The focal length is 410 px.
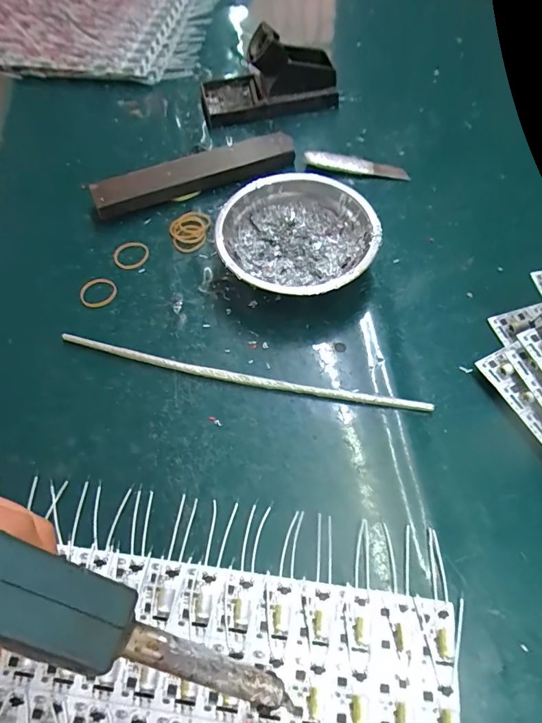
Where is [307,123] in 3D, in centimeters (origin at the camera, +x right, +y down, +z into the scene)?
(3.8, -24.9, 43.4)

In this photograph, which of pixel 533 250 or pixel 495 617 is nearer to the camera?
pixel 495 617

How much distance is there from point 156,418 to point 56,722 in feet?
0.559

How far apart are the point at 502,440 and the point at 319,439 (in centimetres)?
12.2

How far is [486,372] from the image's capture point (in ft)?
0.959

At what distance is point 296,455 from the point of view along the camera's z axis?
0.919 ft

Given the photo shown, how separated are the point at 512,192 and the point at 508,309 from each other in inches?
5.20

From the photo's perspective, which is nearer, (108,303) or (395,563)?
(395,563)

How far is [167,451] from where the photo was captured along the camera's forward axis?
284mm

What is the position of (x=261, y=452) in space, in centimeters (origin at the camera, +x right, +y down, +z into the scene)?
(-0.7, 6.2, 28.3)

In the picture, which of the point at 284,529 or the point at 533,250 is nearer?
the point at 284,529

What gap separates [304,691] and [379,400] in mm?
173

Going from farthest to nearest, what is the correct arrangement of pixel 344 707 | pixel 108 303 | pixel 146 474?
pixel 108 303
pixel 146 474
pixel 344 707

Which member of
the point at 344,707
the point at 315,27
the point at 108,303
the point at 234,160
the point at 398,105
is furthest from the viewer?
the point at 315,27

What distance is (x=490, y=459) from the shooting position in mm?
272

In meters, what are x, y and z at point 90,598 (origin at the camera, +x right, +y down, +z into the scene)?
(-0.063, 0.083, 0.145)

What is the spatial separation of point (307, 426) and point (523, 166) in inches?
13.01

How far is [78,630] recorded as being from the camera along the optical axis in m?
0.138

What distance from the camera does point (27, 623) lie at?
5.16 inches

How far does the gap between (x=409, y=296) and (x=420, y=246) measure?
0.179 feet

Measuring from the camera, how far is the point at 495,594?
238 millimetres

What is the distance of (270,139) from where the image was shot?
408 mm

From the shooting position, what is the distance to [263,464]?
10.96 inches
